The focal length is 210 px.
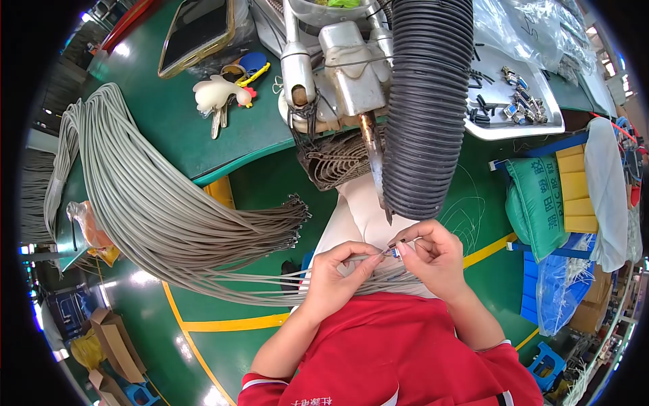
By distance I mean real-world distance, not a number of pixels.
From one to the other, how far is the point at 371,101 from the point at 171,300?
142.0cm

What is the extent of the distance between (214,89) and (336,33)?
12.2cm

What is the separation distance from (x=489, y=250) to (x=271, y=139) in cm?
116.7

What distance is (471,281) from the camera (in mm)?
963

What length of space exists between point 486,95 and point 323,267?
0.940 ft

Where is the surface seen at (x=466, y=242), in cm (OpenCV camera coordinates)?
(63.9, 16.5, 89.9)

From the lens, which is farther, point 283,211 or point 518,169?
point 518,169

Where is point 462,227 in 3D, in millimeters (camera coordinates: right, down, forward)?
(612, 88, 900)

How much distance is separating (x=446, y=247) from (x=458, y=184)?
889 mm

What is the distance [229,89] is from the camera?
0.149 metres

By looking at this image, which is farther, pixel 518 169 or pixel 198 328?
pixel 198 328

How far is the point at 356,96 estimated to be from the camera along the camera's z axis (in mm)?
122

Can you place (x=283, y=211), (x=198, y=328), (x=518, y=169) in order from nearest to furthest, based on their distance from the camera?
(x=283, y=211), (x=518, y=169), (x=198, y=328)

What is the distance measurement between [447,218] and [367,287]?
71.9 centimetres

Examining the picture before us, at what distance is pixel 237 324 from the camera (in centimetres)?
81.8

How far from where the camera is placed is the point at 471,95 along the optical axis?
0.567 feet

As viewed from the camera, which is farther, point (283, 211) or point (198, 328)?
point (198, 328)

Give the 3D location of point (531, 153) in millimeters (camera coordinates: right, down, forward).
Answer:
(1106, -323, 771)

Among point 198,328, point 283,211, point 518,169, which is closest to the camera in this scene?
point 283,211

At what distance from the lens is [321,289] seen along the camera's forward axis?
0.232 m

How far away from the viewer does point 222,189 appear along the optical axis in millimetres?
810

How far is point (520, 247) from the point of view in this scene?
80.6 centimetres

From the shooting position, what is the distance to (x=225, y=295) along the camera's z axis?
0.990 feet
